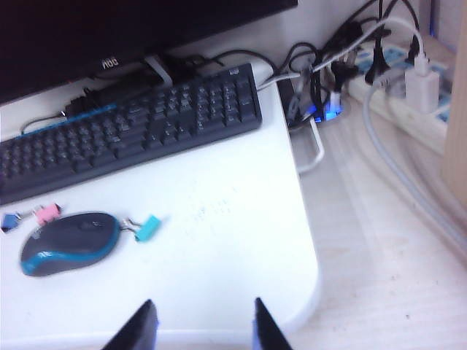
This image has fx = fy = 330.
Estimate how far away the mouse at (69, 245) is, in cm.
33.6
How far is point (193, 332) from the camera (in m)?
0.238
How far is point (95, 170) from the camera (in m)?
0.420
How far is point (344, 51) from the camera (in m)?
0.459
